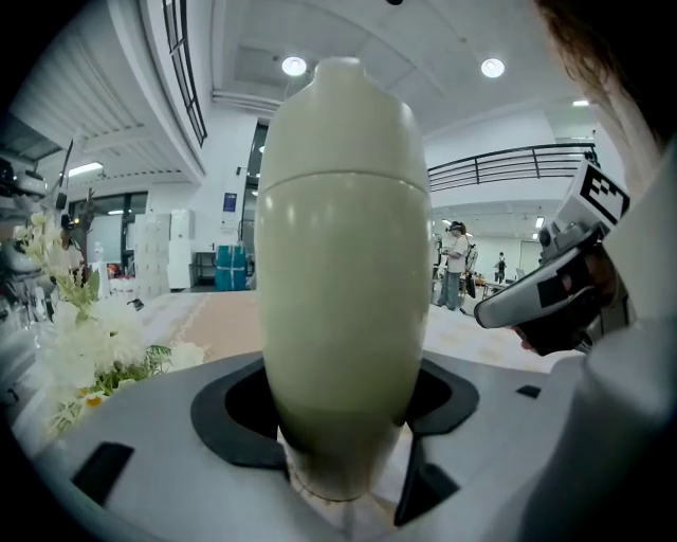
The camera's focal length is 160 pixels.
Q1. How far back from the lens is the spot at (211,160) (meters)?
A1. 2.79

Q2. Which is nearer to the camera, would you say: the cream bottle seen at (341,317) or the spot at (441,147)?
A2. cream bottle seen at (341,317)

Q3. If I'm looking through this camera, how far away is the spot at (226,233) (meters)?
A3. 3.25

